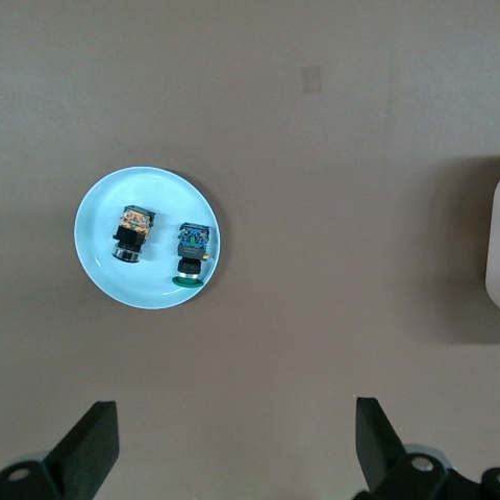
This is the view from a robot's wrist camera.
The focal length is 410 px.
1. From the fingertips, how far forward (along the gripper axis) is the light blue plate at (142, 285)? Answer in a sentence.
It's 37.8 cm.
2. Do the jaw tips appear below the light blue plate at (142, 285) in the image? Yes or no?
Yes.
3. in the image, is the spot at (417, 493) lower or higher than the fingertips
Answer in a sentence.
The spot at (417, 493) is lower in the image.
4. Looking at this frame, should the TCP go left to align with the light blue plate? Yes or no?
Yes.
